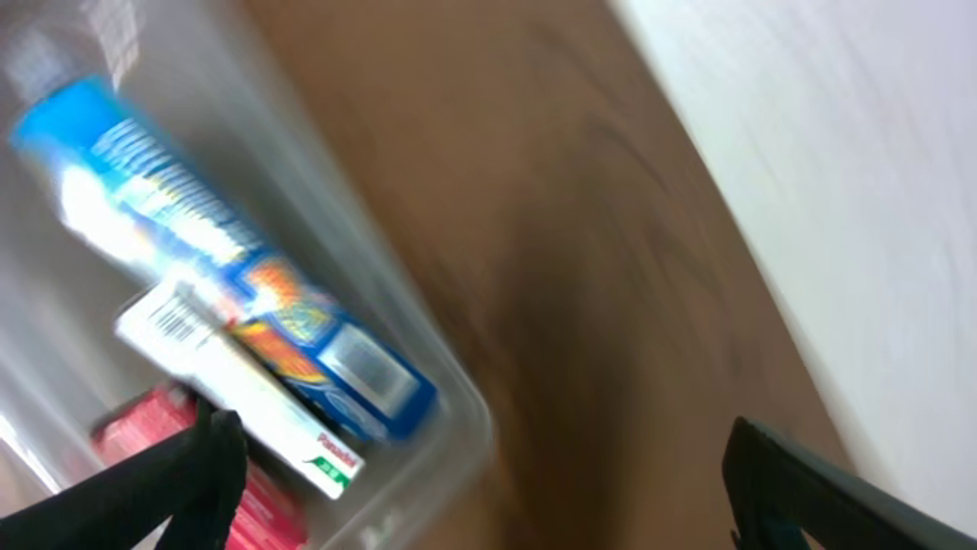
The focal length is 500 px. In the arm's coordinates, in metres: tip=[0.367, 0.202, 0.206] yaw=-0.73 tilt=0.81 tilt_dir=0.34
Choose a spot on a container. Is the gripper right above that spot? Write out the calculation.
Container: pixel (177, 54)
Going straight down, the gripper lands at: (342, 425)
Offset right in the picture ≈ -0.096 m
Offset up in the picture ≈ 0.205 m
Picture right, in the arm's axes = (cos(yaw), sin(yaw)) = (cos(-0.73), sin(-0.73)) = (0.745, -0.667)
Picture up, in the arm's axes = (-sin(yaw), cos(yaw)) = (0.667, 0.745)
Move = offset right × picture right + offset up × picture up = -0.096 × (0.745, -0.667) + 0.205 × (0.667, 0.745) = (0.065, 0.217) m
Target = tip + move = (0.367, 0.202) + (0.065, 0.217) = (0.432, 0.419) m
Distance to move = √(0.065² + 0.217²) = 0.227 m
Lined up (within 0.02 m)? 0.227 ≥ 0.02, so no
